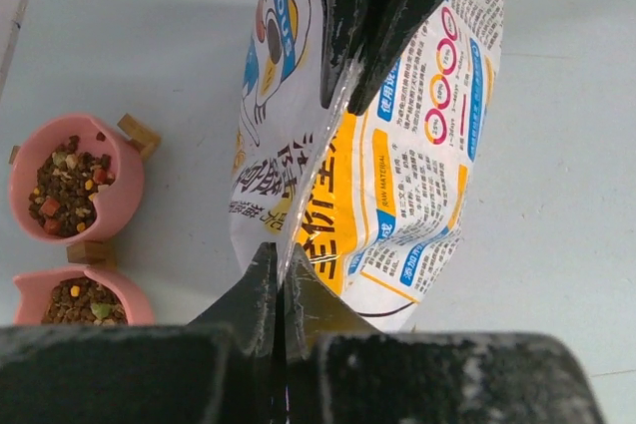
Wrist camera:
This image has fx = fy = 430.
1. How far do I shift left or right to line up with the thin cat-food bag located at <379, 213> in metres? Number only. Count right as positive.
0.040
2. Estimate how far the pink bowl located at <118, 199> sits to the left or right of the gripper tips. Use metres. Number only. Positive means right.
-0.154
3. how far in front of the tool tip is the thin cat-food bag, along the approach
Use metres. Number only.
0.030
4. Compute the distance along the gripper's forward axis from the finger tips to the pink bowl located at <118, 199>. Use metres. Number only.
0.172
